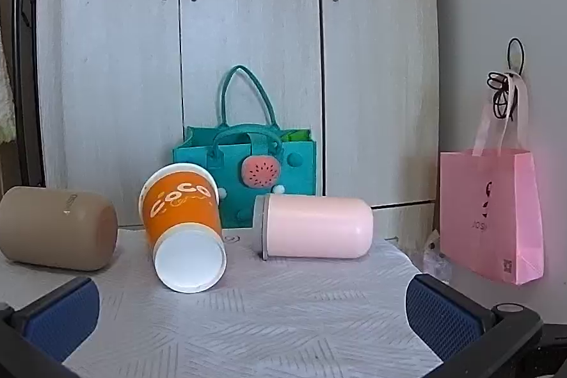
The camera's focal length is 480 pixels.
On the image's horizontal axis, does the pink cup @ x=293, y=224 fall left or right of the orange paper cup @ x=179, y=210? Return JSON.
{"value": "right"}
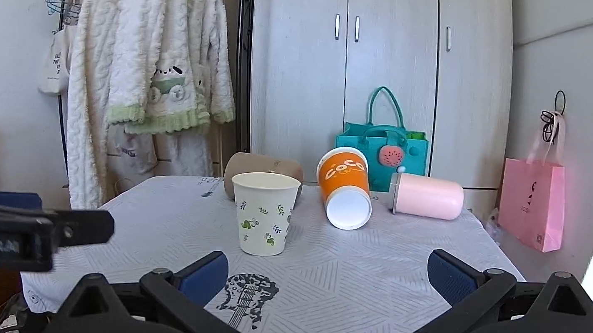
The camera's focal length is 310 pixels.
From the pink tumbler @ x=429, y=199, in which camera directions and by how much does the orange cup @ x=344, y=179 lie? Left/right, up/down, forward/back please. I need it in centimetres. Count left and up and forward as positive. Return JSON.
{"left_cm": 13.0, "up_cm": 2.9, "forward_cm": -2.7}
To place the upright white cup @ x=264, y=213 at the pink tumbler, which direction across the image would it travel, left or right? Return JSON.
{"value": "right"}
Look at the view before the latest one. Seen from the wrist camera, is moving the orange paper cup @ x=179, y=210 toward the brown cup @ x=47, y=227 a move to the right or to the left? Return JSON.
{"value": "left"}
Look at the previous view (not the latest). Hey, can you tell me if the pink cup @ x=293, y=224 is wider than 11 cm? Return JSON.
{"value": false}
